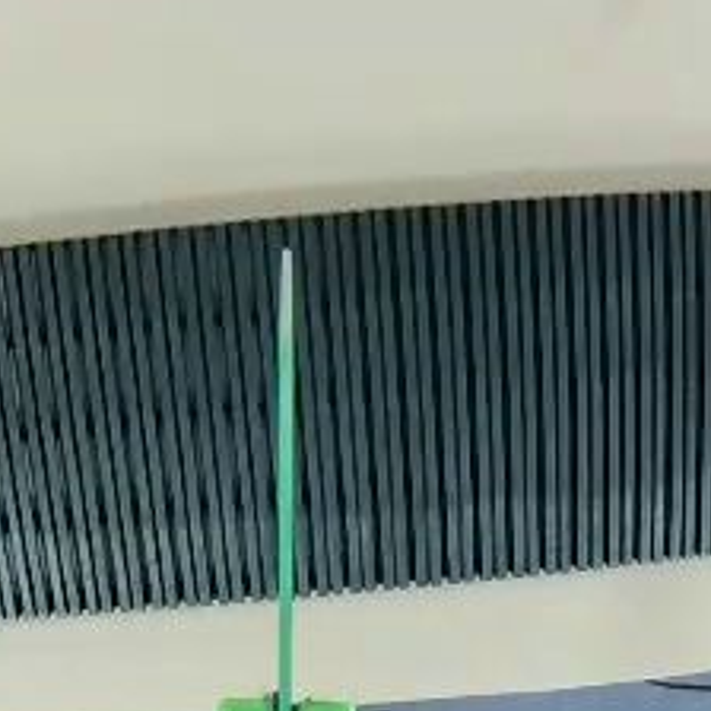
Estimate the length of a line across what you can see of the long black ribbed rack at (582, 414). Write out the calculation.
Physical span ≈ 17.5 cm
Edges: (338, 214), (373, 587)
Span in the image = √((373 - 338)² + (587 - 214)²) = 375 px
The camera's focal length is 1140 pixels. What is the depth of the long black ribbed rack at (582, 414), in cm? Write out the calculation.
Depth = focal length · physical span / span in the image = 1140 · 17.5 / 375 = 53.2 cm
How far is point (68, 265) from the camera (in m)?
0.494
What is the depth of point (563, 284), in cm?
49.5
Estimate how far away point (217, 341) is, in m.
0.503
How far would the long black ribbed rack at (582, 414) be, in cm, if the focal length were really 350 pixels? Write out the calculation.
Depth = focal length · physical span / span in the image = 350 · 17.5 / 375 = 16.3 cm
